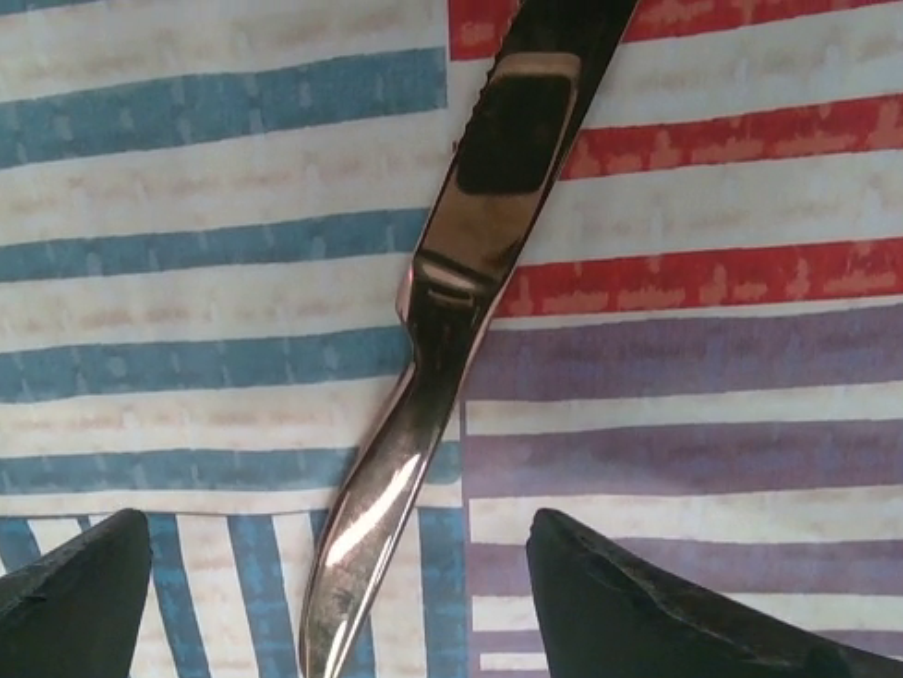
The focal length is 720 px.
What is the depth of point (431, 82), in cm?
13.2
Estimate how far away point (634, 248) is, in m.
0.139
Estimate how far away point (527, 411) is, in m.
0.155
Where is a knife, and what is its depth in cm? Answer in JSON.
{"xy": [551, 61], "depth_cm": 12.6}
